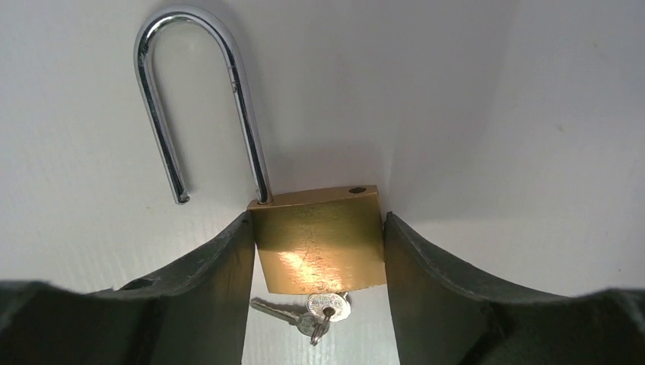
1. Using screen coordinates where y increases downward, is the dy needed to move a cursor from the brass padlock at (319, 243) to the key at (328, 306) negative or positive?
Positive.
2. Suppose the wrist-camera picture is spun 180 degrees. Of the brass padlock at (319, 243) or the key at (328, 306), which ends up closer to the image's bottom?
The brass padlock.
